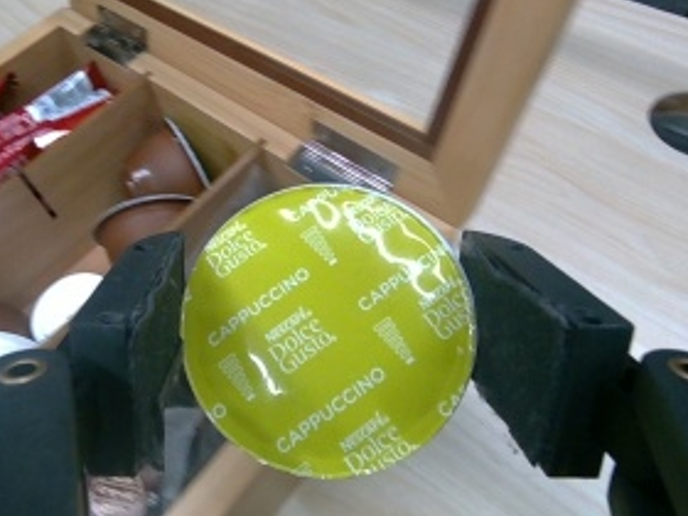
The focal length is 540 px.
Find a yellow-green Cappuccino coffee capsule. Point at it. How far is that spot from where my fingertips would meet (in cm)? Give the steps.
Where the fingertips would meet: pixel (316, 264), depth ~ 11.2 cm
Yellow-green Cappuccino coffee capsule: pixel (328, 315), depth ~ 8.3 cm
Forward = object depth - fingertip depth = 8.3 - 11.2 = -2.9 cm
Right of the fingertips ~ 0.0 cm
Down from the fingertips ~ 0.6 cm
Straight-line distance = sqrt(forward**2 + right**2 + down**2) = sqrt((-2.9)**2 + 0.0**2 + 0.6**2) = 3.0 cm
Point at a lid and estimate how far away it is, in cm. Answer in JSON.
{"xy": [399, 30], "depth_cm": 35.1}
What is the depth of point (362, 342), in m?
0.081
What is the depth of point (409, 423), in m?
0.078
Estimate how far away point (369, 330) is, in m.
0.082
